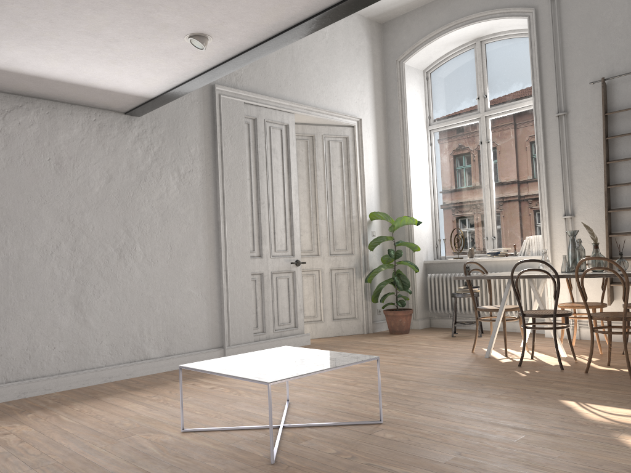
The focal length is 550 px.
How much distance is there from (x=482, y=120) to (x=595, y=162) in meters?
1.82

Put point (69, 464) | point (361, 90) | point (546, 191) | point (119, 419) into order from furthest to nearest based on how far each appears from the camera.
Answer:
point (361, 90) → point (546, 191) → point (119, 419) → point (69, 464)

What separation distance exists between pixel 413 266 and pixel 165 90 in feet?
13.0

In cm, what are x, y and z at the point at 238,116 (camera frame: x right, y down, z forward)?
(-85, -139, 607)

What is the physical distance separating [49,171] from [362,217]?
13.2 feet

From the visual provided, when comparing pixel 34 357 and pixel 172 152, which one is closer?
pixel 34 357

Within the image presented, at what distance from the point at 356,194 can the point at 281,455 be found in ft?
16.4

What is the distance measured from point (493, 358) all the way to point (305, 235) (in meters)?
2.94

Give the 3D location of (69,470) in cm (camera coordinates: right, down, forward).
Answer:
(-121, 113, 269)

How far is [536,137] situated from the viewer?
635 centimetres

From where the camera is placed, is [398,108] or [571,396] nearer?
[571,396]

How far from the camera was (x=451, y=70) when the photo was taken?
7.76 m

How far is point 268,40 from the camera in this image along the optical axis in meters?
3.61

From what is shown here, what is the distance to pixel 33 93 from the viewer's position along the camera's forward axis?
4462mm

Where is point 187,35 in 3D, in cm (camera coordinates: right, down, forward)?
(-82, -132, 349)

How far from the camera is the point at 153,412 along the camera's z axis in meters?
3.72

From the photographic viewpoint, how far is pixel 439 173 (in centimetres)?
790

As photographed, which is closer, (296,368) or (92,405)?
(296,368)

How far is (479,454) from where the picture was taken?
8.71ft

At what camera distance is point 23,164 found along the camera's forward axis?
449 cm

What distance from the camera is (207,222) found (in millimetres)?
5698

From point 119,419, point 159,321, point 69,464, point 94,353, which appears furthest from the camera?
point 159,321

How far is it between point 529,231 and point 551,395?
144 inches
